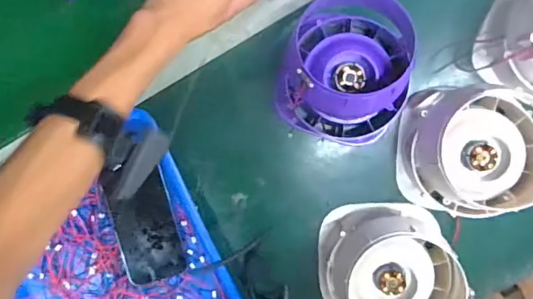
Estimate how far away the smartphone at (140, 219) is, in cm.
55.8
